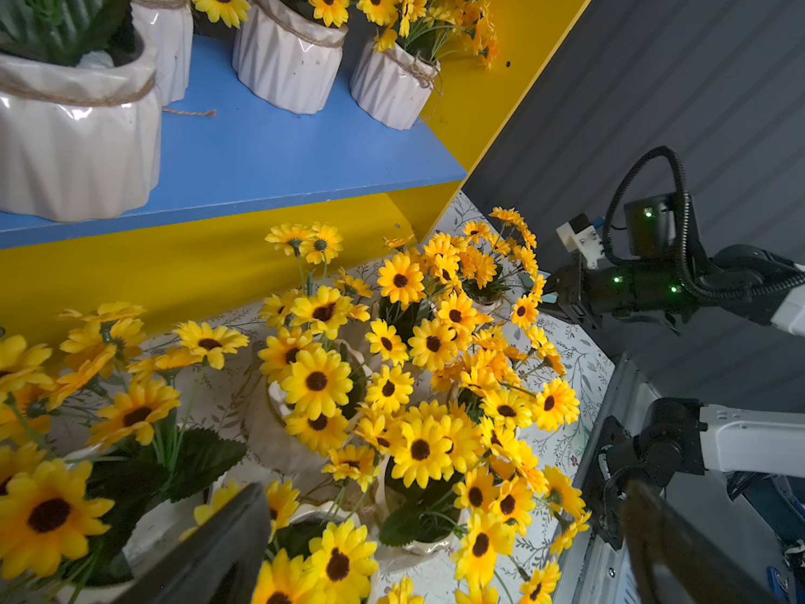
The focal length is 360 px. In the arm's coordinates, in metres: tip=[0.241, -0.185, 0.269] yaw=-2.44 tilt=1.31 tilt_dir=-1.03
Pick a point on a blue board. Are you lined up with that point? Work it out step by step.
Blue board: at (252, 159)
Where the gripper would land if lowered vertically: (307, 584)
Offset right in the image ≈ -0.118 m
Offset up in the image ≈ 0.249 m
Image right, in the arm's axes = (cos(yaw), sin(yaw)) = (cos(-2.44), sin(-2.44)) = (-0.764, -0.645)
Image up, in the arm's axes = (-sin(yaw), cos(yaw)) = (0.645, -0.764)
Move = offset right · image right + offset up · image up = -0.118 · (-0.764, -0.645) + 0.249 · (0.645, -0.764) = (0.251, -0.114) m
Goal = tip + move = (0.241, -0.185) + (0.251, -0.114) = (0.492, -0.299) m
Length of the move = √(0.251² + (-0.114)²) = 0.276 m
Lined up (within 0.02 m)? 0.276 ≥ 0.02, so no
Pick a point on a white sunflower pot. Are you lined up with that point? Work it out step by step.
White sunflower pot: at (288, 51)
Where the gripper would land if lowered vertically: (307, 584)
Offset right in the image ≈ -0.130 m
Offset up in the image ≈ 0.338 m
Image right, in the arm's axes = (cos(yaw), sin(yaw)) = (cos(-2.44), sin(-2.44)) = (-0.764, -0.645)
Image up, in the arm's axes = (-sin(yaw), cos(yaw)) = (0.645, -0.764)
Move = offset right · image right + offset up · image up = -0.130 · (-0.764, -0.645) + 0.338 · (0.645, -0.764) = (0.317, -0.174) m
Goal = tip + move = (0.241, -0.185) + (0.317, -0.174) = (0.558, -0.359) m
Length of the move = √(0.317² + (-0.174)²) = 0.362 m
Lined up (within 0.02 m)? 0.362 ≥ 0.02, so no
